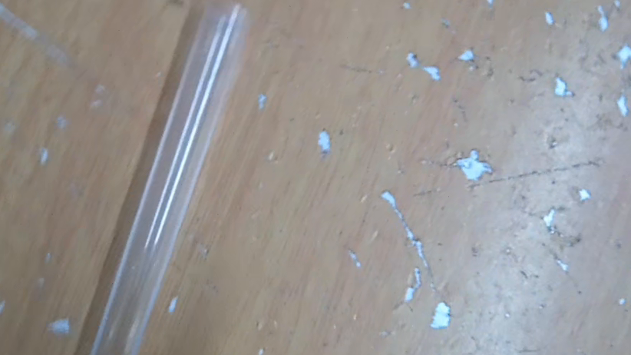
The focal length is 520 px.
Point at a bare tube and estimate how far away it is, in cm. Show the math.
Location: (155, 240)
Edges: (116, 226), (175, 246)
Apparent span = sqrt((175 - 116)**2 + (246 - 226)**2) = 62 px
Physical span ~ 2.1 cm
Depth = focal length * physical span / apparent span = 520 * 2.1 / 62 = 17.6 cm
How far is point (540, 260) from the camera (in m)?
0.182
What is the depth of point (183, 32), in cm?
17.5
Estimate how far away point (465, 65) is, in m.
0.181
